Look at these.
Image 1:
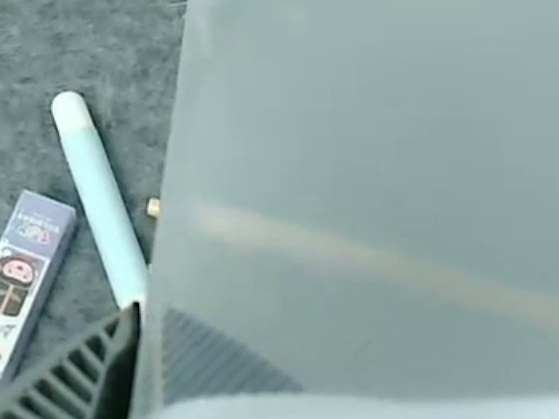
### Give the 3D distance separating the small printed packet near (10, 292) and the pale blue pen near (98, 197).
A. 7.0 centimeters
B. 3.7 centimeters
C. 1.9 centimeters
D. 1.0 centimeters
B

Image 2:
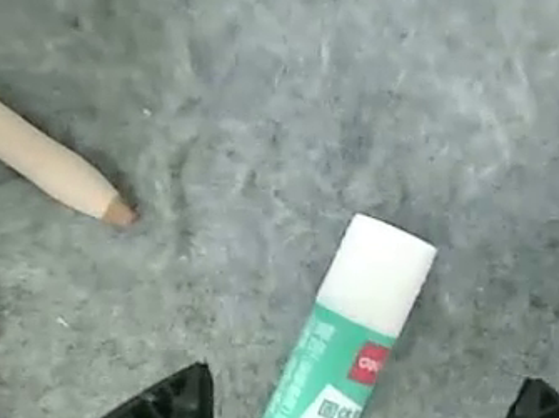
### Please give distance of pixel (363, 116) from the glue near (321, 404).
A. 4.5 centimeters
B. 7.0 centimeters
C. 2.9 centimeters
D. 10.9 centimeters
B

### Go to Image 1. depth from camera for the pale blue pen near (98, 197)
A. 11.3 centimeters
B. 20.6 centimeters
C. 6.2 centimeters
B

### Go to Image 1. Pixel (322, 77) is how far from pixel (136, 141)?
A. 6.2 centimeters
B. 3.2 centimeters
A

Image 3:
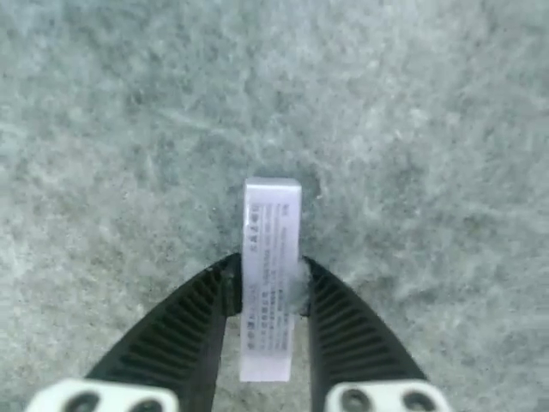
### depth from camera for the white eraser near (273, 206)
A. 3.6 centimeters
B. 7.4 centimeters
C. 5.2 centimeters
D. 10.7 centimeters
D

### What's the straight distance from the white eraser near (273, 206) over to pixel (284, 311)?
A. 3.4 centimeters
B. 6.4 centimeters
A

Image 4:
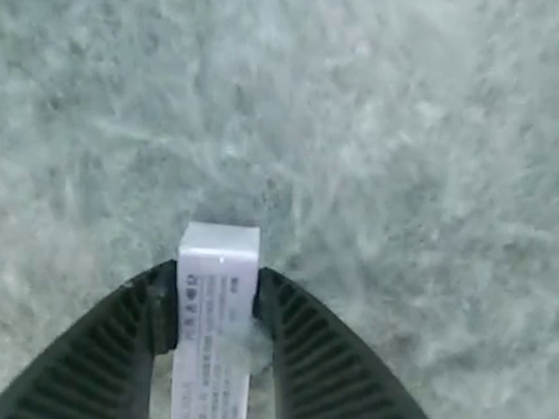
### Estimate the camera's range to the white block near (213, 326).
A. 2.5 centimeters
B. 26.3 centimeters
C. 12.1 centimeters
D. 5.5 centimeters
C

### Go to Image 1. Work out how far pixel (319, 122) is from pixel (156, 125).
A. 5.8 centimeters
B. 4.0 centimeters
A

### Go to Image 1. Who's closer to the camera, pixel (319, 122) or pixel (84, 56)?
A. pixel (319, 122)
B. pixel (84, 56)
A

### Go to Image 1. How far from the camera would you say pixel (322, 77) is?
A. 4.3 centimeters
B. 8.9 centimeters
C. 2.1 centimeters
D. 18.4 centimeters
D

